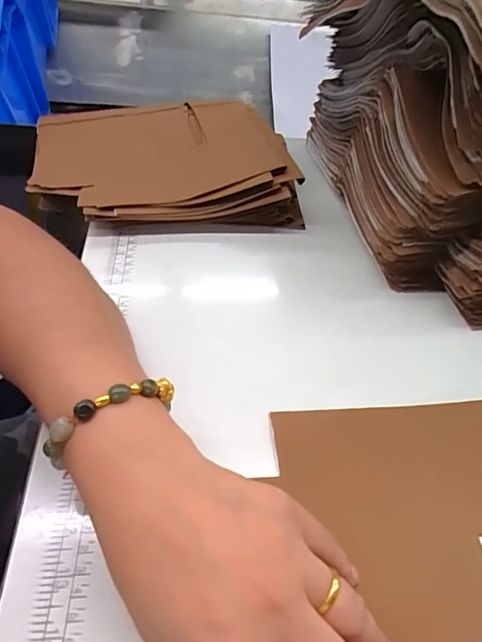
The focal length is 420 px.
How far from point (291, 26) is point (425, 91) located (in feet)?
1.675

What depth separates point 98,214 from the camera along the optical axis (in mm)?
391

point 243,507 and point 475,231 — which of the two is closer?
point 243,507

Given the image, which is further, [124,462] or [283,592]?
[124,462]

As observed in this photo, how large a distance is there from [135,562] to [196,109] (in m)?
0.492

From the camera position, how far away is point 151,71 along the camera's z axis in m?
0.720

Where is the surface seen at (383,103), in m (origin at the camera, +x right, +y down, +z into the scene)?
(0.126, -0.192, 0.374)

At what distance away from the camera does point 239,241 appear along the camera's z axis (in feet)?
1.365

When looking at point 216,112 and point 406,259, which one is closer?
point 406,259

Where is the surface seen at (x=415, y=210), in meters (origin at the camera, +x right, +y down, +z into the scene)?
(0.146, -0.093, 0.355)

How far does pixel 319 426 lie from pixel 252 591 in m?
0.136

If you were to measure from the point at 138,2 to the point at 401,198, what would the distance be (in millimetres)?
668

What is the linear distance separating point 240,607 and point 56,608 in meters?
0.104

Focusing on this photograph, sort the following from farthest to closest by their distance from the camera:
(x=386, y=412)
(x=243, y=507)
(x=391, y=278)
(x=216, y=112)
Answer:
1. (x=216, y=112)
2. (x=391, y=278)
3. (x=386, y=412)
4. (x=243, y=507)

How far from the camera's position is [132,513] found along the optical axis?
0.187 m

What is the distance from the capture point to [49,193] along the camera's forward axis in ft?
1.333

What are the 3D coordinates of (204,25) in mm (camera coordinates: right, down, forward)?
(-66, -529, 756)

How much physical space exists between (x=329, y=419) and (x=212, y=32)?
740 mm

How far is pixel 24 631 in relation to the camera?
0.665ft

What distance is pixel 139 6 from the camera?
0.739 meters

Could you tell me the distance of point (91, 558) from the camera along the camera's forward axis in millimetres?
225

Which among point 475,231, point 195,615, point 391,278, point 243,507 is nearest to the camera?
point 195,615

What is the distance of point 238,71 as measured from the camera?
0.735 meters
